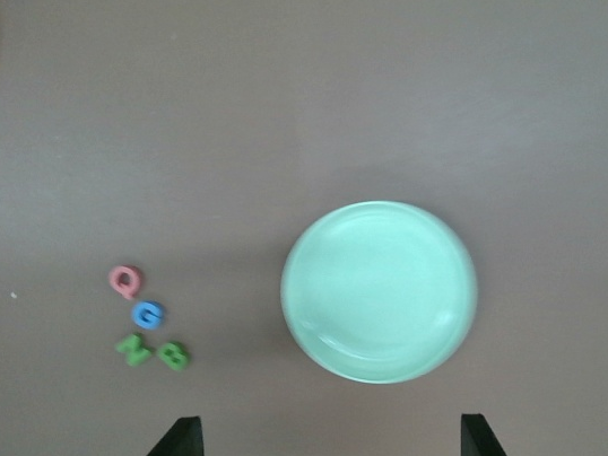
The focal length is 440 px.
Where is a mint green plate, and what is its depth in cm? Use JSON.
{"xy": [379, 283], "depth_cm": 48.1}
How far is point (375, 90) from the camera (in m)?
0.450
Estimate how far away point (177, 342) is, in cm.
51.0
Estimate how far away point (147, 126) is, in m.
0.470
